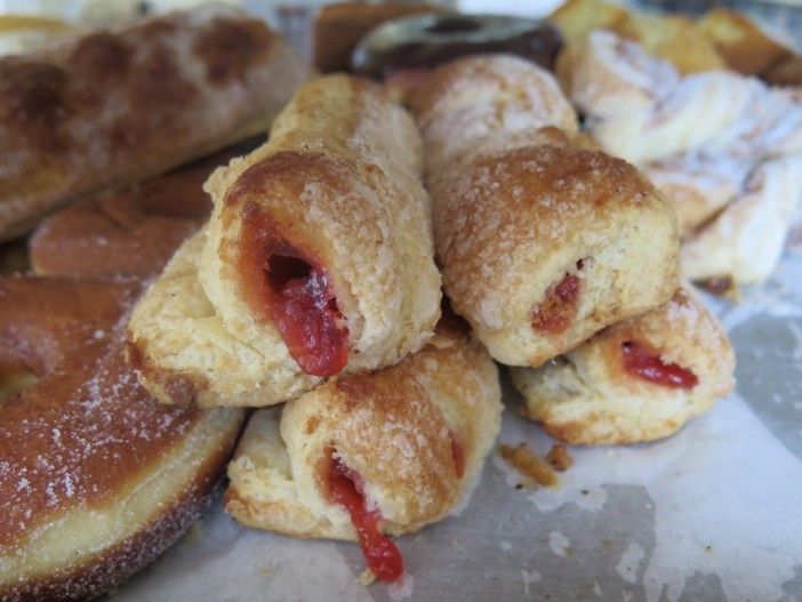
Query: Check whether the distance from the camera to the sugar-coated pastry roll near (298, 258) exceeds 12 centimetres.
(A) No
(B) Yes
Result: B
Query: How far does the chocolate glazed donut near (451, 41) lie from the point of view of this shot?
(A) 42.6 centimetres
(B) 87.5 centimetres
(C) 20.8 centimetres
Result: A
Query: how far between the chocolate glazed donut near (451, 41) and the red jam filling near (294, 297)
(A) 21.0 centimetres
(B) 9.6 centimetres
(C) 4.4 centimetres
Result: A
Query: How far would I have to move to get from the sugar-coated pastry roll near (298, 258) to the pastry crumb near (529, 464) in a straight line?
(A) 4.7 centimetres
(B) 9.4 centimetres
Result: B
